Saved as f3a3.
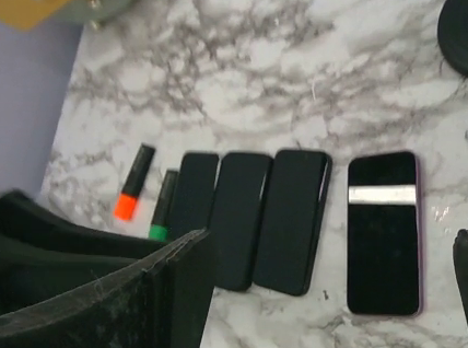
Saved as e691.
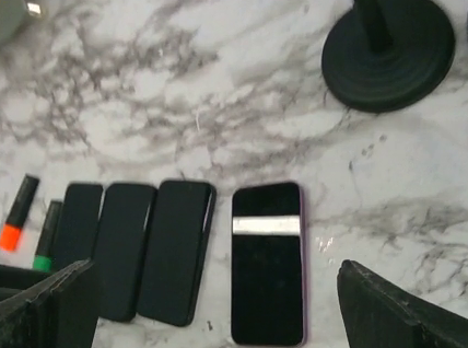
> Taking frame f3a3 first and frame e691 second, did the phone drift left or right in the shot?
left
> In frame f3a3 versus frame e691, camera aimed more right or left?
left
